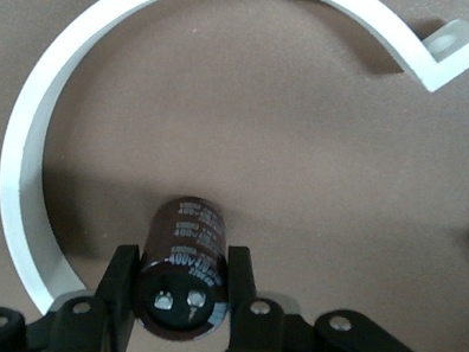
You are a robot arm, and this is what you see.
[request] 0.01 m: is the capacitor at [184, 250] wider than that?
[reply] Yes.
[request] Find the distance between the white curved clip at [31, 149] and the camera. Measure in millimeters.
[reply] Around 152 mm.
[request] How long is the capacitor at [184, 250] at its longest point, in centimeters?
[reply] Around 5.0 cm.
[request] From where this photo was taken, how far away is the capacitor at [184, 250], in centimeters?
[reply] Around 14.0 cm.
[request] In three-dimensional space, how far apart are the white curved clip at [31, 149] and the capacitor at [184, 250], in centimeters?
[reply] Around 6.1 cm.
